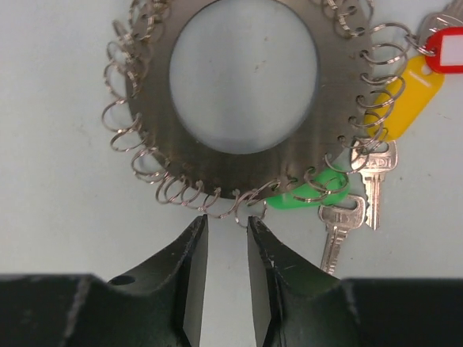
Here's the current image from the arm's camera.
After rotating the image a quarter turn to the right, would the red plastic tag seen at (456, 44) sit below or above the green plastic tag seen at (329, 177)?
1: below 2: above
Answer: 1
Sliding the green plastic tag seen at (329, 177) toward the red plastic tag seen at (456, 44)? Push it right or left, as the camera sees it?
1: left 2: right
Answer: 2
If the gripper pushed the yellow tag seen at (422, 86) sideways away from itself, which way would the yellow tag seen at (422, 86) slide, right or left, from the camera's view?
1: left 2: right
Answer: 2
